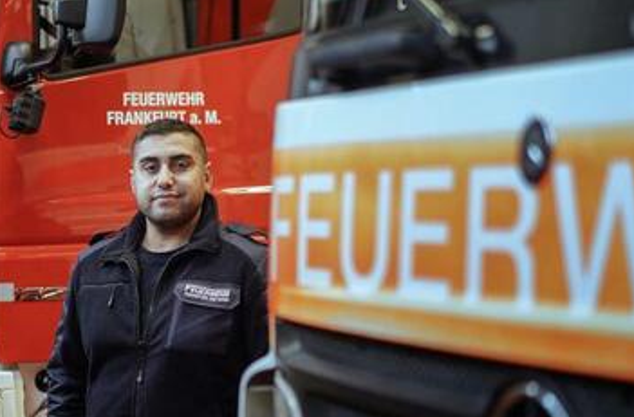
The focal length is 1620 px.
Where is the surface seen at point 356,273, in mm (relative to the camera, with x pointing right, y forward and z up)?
(58, 2393, -96)

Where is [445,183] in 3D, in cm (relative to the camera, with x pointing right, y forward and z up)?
(17, 217, 3)

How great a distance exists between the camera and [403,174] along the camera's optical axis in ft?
7.40

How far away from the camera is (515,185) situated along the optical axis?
2.04 metres

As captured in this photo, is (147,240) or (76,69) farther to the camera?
(76,69)

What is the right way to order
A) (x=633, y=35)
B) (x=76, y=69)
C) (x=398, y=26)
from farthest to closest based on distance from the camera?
(x=76, y=69) → (x=398, y=26) → (x=633, y=35)

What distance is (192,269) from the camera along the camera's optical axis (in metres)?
3.65

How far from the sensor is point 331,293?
8.10ft

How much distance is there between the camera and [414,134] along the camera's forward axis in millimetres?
2235

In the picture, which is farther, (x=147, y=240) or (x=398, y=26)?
(x=147, y=240)

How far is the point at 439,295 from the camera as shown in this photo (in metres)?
2.19

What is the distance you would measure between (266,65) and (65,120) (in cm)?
58

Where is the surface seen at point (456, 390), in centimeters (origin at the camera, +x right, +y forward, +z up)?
(19, 218, -24)

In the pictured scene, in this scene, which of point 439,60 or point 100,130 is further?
point 100,130

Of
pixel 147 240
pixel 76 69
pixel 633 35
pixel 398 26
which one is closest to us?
pixel 633 35

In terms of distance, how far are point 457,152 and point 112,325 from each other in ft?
5.43

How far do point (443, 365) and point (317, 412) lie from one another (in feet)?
1.35

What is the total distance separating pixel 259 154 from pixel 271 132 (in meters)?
0.08

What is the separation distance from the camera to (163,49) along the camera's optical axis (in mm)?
4544

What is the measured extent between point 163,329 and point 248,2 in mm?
1303

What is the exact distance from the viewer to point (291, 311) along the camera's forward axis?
2.61 meters

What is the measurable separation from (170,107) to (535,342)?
262 cm

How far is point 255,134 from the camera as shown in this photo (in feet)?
15.0
